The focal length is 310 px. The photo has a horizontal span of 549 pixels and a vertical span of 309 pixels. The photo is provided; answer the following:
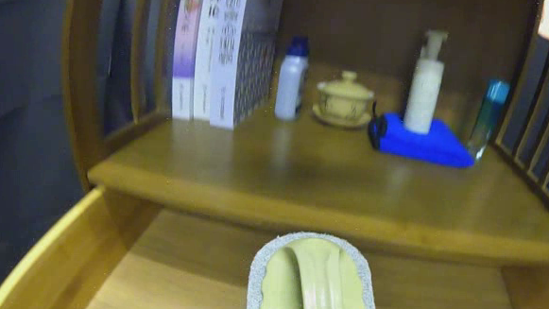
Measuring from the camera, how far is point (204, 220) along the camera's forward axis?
0.385 m

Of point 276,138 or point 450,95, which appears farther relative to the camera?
point 450,95

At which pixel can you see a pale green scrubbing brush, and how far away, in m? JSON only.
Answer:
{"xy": [317, 290], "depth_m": 0.131}

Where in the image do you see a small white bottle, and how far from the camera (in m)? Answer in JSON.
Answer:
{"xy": [290, 82], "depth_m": 0.409}

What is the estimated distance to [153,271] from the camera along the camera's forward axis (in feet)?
0.991

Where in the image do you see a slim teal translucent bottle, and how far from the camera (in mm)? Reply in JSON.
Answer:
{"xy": [488, 113], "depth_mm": 384}

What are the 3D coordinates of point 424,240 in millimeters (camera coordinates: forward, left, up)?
(218, -120, -78)

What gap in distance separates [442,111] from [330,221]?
1.278 ft

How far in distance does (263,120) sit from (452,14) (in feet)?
1.227

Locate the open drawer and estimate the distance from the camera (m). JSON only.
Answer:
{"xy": [127, 290], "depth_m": 0.273}

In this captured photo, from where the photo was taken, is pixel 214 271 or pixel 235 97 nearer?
pixel 214 271

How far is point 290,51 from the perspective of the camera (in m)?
0.399

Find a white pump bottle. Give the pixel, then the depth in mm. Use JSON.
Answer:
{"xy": [425, 85], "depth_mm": 402}

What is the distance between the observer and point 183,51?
1.231 ft

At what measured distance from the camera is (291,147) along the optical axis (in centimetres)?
36.4

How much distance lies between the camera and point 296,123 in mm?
440

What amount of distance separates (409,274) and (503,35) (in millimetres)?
479

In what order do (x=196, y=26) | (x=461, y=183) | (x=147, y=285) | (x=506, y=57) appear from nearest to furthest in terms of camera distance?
1. (x=147, y=285)
2. (x=461, y=183)
3. (x=196, y=26)
4. (x=506, y=57)

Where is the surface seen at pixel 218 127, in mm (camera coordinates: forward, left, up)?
(403, 74, 42)

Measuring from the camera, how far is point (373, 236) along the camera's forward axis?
0.730 ft

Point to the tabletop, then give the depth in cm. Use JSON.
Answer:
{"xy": [317, 186], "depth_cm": 28.6}

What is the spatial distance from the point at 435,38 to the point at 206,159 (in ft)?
1.196

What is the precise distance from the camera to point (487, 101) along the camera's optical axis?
37.7 cm
